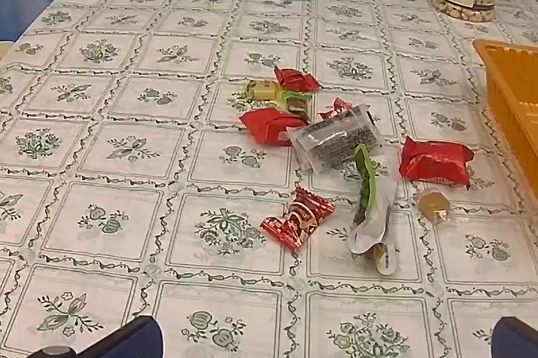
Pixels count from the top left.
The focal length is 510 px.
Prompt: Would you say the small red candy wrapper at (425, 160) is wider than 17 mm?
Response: Yes.

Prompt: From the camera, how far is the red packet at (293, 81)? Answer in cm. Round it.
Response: 51

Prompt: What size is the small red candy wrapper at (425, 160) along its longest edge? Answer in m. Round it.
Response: 0.06

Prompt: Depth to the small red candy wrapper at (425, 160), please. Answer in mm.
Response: 426

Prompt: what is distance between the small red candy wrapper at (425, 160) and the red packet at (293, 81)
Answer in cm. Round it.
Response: 17

